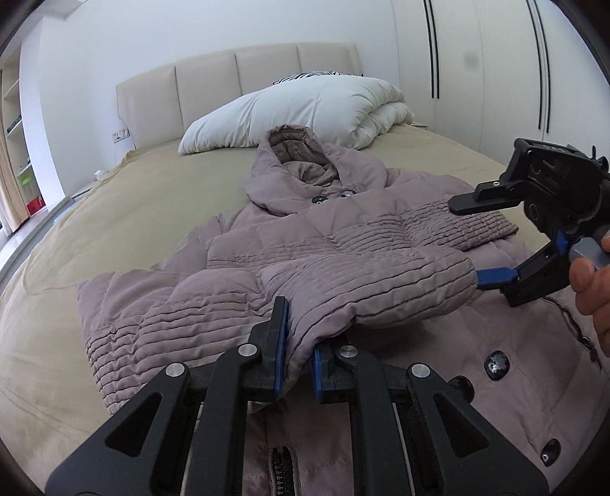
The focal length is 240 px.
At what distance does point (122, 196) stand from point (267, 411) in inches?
30.11

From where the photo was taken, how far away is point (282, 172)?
15.19 inches

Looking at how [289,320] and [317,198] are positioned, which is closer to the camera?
[289,320]

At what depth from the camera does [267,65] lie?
4.170ft

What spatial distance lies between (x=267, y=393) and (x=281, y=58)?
181.8 cm

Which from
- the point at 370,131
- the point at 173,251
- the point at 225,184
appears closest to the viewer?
the point at 173,251

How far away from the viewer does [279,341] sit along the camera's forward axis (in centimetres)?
8.9

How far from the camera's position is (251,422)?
0.421 feet

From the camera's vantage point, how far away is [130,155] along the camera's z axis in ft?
3.978

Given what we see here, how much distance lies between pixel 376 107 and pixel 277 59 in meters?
1.070

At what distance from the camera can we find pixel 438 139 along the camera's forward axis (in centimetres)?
76.2

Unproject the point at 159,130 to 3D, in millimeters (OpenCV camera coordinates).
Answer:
(-987, -810, 1305)

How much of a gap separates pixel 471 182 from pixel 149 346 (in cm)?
60.6

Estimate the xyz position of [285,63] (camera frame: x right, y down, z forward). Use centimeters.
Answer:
(-9.5, -127.5, 129.4)

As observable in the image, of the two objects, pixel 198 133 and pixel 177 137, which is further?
pixel 177 137

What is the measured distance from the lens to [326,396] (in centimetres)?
6.7

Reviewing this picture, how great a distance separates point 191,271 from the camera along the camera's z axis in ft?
0.813

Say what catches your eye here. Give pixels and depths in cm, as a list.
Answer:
- beige headboard (210, 88): 125.3 cm
- folded white duvet (305, 111): 62.6 cm
- bed (134, 214): 45.6 cm
- mauve hooded puffer coat (343, 229): 26.1 cm
